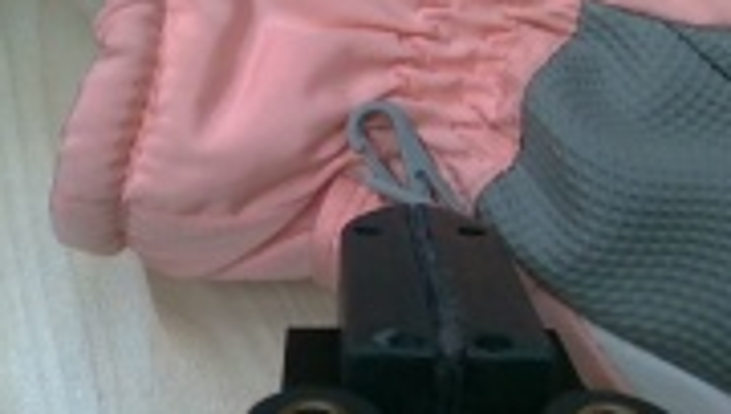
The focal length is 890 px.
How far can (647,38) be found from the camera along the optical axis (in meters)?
0.12

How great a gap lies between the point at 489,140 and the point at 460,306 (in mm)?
48

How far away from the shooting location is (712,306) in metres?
0.10

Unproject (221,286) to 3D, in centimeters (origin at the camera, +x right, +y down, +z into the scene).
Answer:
(-2.5, 1.4, 15.2)

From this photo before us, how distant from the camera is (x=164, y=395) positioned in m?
0.14

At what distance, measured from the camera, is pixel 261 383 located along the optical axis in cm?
14.2

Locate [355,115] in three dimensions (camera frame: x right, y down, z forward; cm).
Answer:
(-0.1, -1.2, 11.9)

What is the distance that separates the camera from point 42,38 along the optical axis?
0.18 meters

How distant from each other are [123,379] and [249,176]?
51 millimetres

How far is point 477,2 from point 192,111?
40 mm

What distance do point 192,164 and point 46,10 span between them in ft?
0.32

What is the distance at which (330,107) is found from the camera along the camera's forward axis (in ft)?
0.39

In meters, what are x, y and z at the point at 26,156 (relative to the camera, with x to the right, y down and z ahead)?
(-0.066, -0.010, 0.168)

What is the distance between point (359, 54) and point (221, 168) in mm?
24

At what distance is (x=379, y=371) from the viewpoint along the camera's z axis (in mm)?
76

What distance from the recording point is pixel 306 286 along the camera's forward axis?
150 mm

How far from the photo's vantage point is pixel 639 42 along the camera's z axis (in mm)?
124
